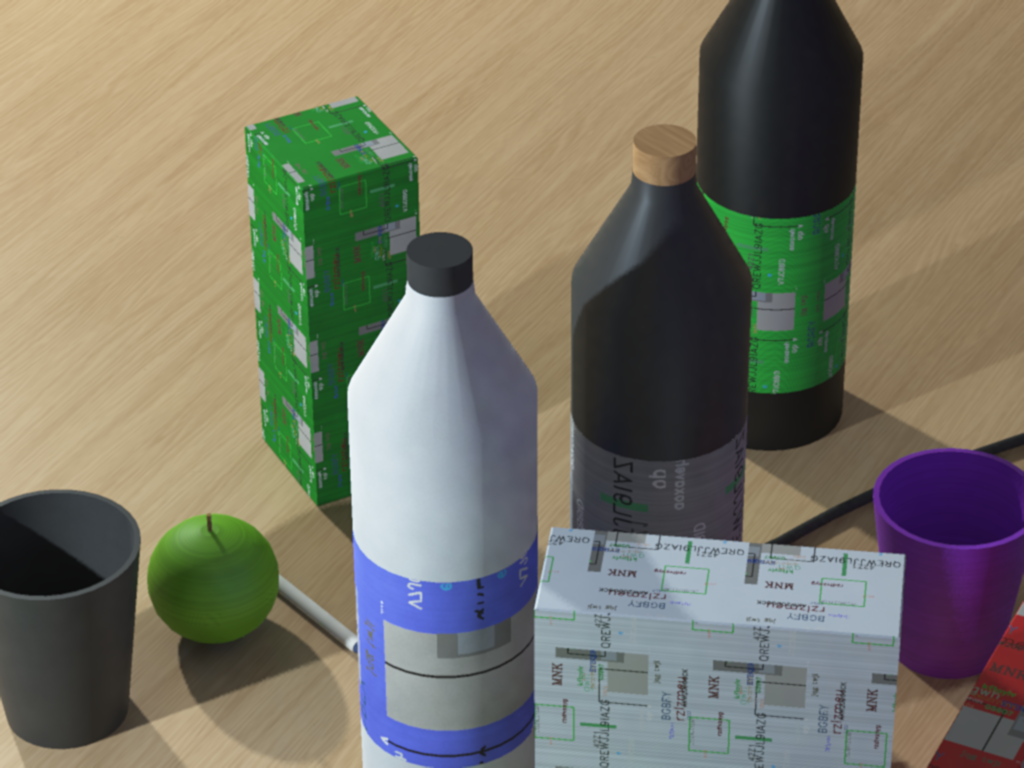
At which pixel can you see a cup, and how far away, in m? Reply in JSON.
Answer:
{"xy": [70, 633], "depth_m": 1.709}

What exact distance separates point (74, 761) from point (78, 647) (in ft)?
0.236

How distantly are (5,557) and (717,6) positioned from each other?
816 millimetres

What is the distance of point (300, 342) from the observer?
1876mm

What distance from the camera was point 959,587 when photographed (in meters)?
1.757

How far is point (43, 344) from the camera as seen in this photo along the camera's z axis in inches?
81.06

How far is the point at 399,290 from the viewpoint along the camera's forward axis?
1874 millimetres

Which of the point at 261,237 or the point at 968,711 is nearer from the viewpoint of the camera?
the point at 968,711

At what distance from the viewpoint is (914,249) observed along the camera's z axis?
84.13 inches

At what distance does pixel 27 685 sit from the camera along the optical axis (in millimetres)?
1735

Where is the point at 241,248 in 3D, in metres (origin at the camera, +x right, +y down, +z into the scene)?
(-0.166, -0.083, 2.143)

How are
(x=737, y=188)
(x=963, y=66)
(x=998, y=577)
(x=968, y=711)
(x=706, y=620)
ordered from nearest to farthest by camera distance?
(x=706, y=620) → (x=968, y=711) → (x=998, y=577) → (x=737, y=188) → (x=963, y=66)

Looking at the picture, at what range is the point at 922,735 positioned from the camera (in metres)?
1.768

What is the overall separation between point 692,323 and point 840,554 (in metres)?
0.169

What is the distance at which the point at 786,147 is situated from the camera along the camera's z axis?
6.077 feet

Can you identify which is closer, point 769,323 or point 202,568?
point 202,568

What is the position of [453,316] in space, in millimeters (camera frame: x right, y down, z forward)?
(-26, -30, 1572)

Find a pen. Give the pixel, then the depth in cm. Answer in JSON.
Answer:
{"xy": [318, 614], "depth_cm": 183.9}

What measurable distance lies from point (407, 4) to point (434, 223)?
0.919ft
